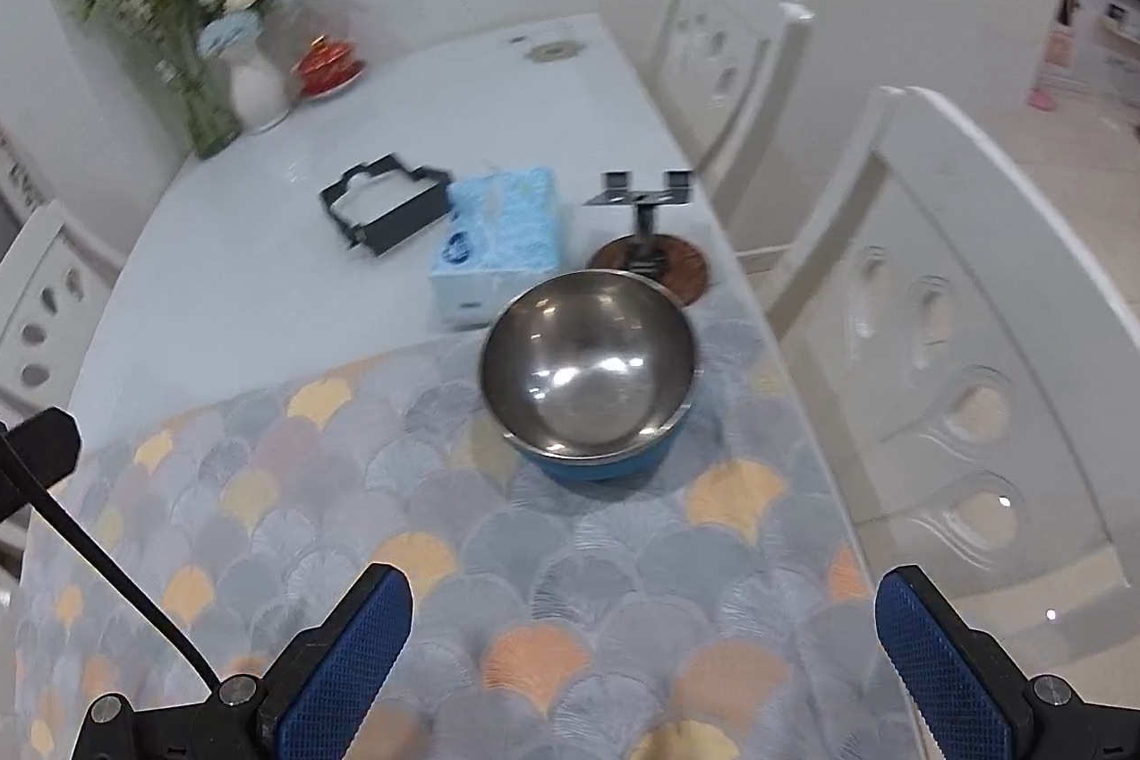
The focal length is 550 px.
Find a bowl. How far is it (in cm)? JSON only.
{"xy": [590, 362], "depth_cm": 32.5}
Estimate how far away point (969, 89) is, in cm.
97.5
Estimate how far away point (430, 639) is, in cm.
27.1
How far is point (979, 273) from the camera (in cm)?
26.0
